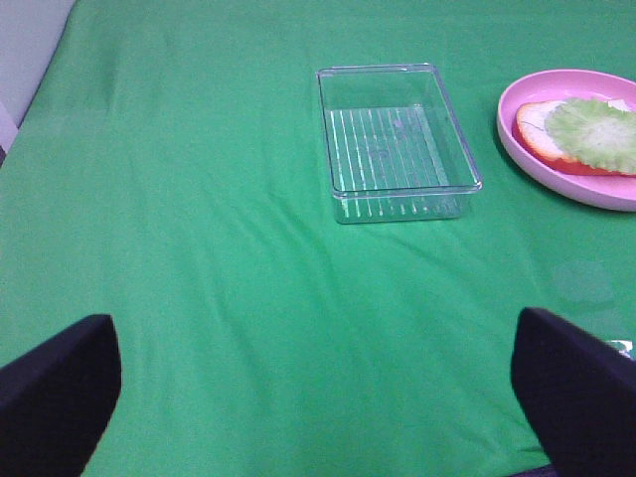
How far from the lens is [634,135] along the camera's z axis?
513mm

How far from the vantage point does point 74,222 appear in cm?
46.2

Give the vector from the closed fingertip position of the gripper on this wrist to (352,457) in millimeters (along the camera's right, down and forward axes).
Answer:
(25, 132, 215)

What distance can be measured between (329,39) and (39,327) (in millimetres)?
494

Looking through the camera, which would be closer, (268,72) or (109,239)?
(109,239)

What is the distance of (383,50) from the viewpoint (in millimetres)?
658

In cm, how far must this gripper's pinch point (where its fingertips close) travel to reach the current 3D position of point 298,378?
26.5

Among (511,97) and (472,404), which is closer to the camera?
(472,404)

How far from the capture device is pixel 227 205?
1.569 feet

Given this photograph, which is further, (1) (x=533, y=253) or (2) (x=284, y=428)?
(1) (x=533, y=253)

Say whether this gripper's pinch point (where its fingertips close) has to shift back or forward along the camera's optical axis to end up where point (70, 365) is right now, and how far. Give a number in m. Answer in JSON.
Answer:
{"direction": "back", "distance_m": 0.023}

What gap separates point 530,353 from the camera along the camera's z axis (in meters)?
0.113

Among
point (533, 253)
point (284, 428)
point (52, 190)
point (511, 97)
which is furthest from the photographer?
point (511, 97)

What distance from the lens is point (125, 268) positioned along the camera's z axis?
43.0 cm

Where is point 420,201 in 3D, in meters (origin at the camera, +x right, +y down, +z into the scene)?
(0.100, -0.015, 0.466)

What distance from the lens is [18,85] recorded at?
0.557m

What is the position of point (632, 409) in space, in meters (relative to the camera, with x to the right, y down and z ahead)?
(0.052, 0.032, 0.081)

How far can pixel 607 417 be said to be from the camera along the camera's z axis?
0.087 metres

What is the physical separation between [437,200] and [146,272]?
273 mm

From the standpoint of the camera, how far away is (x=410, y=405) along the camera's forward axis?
35.8 cm

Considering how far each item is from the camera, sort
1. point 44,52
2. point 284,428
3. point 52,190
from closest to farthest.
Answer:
point 284,428
point 52,190
point 44,52

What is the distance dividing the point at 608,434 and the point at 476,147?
0.480 metres

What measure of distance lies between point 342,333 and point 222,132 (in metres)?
0.273

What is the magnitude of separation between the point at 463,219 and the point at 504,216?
0.040 metres

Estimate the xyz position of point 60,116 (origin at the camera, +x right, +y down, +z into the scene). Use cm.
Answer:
(-28.9, -11.3, 55.9)

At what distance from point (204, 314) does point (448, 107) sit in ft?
1.027

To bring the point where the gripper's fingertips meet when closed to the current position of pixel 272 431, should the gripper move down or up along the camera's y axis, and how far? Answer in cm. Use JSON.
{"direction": "down", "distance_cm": 11.9}
